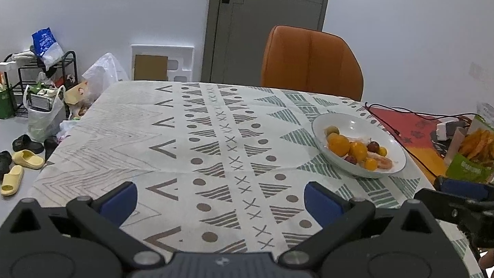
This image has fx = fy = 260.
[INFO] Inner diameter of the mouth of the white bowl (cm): 19
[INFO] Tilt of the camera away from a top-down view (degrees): 58
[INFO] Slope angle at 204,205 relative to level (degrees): 0
